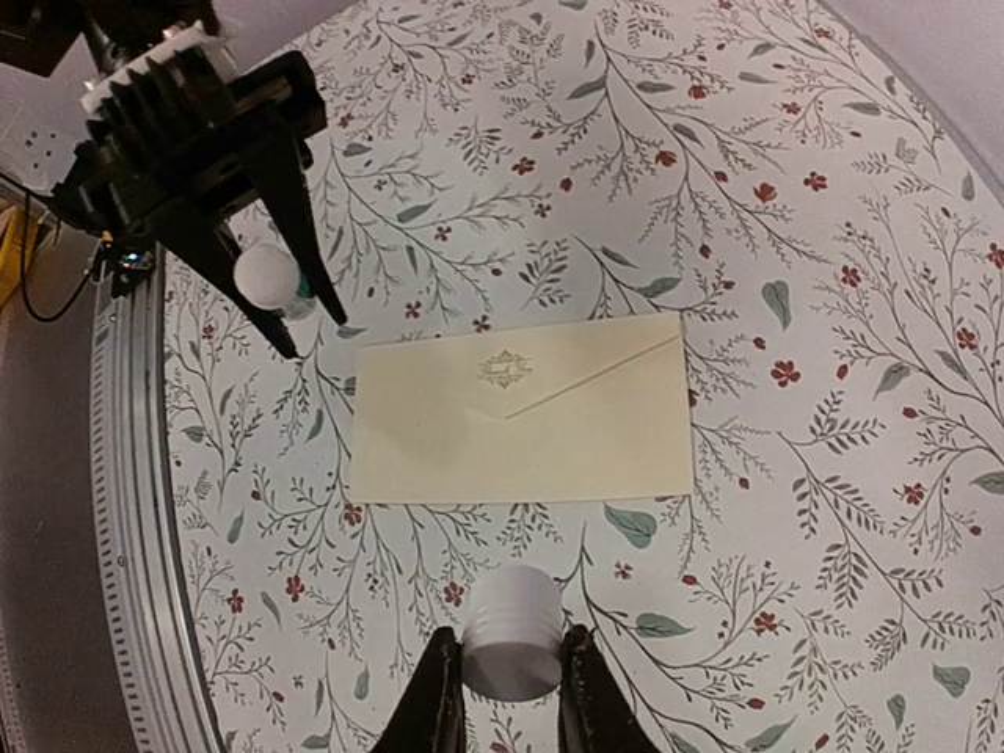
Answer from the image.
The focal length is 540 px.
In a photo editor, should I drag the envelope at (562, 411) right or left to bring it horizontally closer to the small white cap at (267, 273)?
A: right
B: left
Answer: B: left
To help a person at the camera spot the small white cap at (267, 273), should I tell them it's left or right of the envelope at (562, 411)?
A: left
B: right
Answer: A: left
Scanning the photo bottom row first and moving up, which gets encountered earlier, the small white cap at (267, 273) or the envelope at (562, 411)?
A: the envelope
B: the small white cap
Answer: A: the envelope
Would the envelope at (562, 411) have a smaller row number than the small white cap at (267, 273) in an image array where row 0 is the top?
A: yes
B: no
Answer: B: no
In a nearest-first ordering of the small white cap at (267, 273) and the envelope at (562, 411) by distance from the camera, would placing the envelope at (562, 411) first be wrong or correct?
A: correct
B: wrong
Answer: B: wrong
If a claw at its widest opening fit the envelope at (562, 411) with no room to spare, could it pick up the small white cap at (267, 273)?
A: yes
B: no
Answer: A: yes
